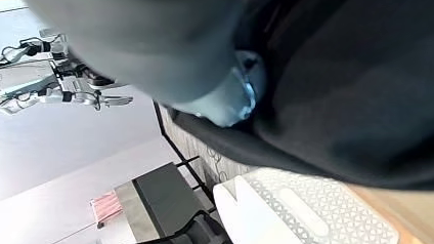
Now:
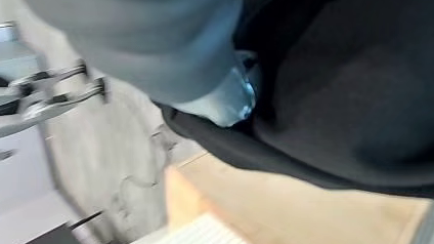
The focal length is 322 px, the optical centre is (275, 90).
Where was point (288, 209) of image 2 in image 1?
hidden
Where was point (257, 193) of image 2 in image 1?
hidden
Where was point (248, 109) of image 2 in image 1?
on the gripper
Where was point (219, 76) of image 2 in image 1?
on the gripper
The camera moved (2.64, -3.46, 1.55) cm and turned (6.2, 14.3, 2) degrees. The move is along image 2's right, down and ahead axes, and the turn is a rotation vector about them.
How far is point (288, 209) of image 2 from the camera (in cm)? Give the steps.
In image 1: hidden, so can't triangulate
Depth by eye ≈ 58.0 cm
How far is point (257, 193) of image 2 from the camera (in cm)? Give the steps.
In image 1: hidden, so can't triangulate
Depth by eye ≈ 60.5 cm
